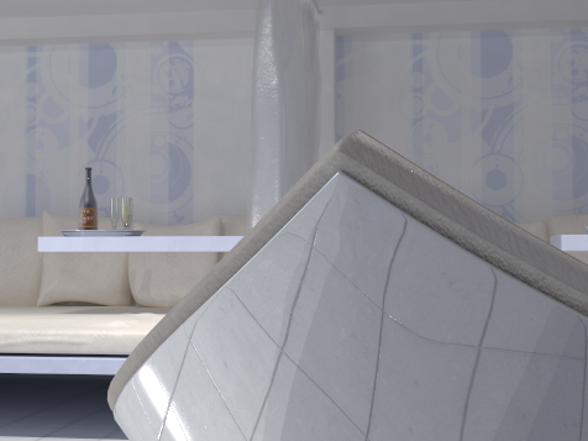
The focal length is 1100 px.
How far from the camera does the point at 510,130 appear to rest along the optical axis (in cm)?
592

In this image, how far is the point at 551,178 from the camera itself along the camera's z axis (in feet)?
19.3

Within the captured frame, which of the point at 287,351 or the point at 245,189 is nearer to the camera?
the point at 287,351

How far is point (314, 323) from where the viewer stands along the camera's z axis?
90cm

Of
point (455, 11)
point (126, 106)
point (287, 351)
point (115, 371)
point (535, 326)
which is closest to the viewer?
point (535, 326)

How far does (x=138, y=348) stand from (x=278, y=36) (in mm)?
3003

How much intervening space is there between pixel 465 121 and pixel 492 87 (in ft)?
0.77

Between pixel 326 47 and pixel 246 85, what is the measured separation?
0.53 meters

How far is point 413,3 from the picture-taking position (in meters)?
5.80

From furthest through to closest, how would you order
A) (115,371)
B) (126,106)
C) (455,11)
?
(126,106) → (455,11) → (115,371)

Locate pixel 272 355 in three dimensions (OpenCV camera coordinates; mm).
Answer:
(-19, 115, 940)

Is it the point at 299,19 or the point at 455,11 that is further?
the point at 455,11

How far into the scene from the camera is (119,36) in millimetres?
6026

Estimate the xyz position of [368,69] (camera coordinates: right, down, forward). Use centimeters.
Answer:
(41, -83, 602)

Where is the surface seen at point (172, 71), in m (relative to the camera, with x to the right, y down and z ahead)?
(-0.69, -0.84, 6.15)

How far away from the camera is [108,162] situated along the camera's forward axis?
20.3 ft

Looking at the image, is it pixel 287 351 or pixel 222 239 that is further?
pixel 222 239

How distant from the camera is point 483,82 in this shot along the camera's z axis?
5949 mm

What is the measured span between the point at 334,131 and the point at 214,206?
0.81m

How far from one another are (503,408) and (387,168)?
0.22 meters

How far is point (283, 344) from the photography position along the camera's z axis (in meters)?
0.93

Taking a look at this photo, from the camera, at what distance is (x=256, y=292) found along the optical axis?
2.99 feet

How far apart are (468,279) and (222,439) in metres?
0.33
